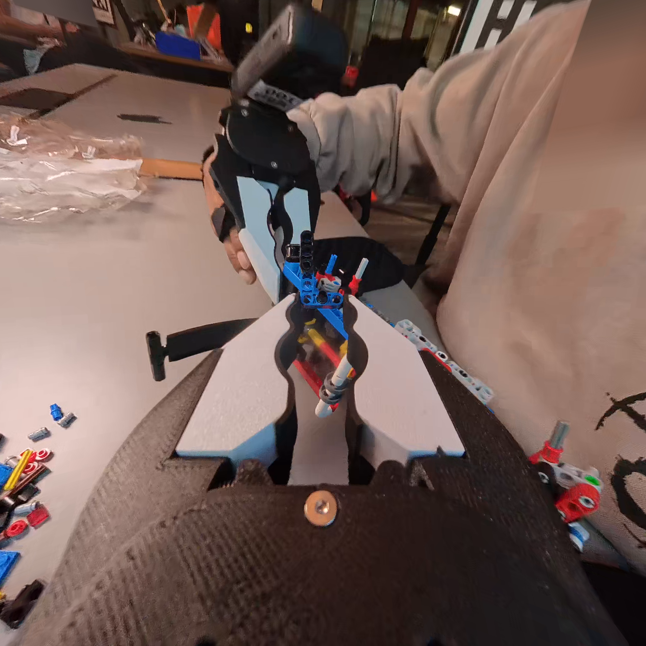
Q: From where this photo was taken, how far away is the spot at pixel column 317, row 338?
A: It's 15.4 cm away.
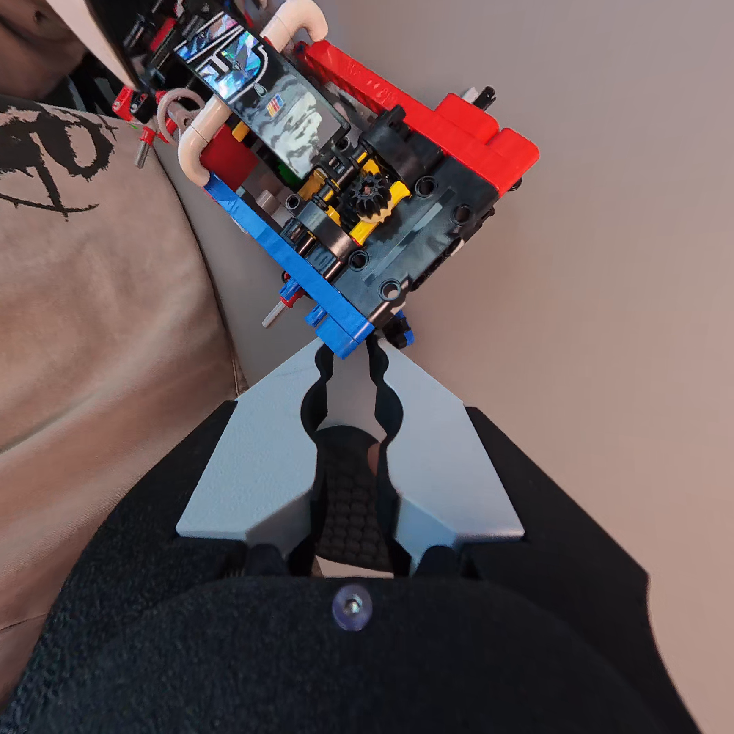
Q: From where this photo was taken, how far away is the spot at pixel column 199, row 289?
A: It's 31.6 cm away.
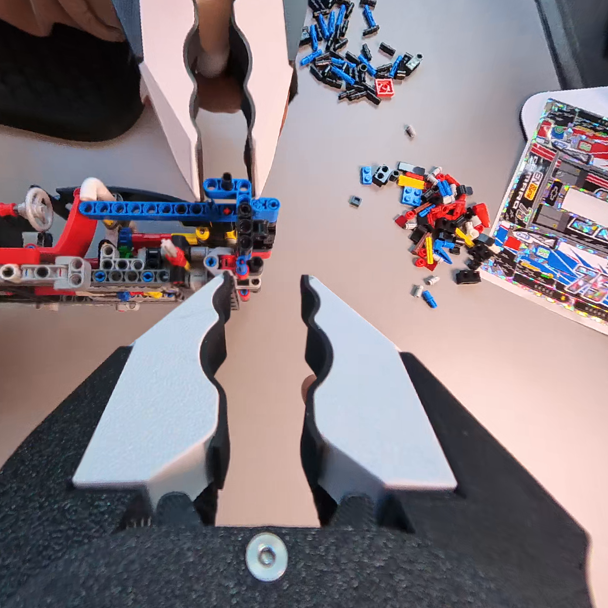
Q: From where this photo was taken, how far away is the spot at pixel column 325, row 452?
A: It's 7.1 cm away.
